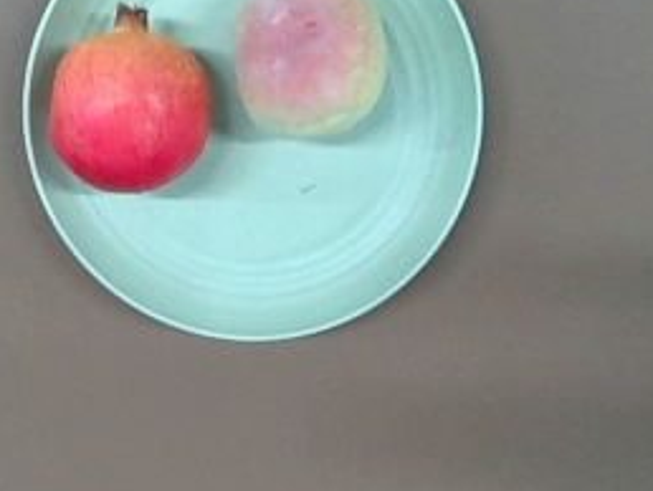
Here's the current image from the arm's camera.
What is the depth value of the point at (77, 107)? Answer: 42.0 centimeters from the camera.
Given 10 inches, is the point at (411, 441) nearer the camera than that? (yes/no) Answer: No.
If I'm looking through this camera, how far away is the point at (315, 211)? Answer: I'd say 51.0 centimeters.
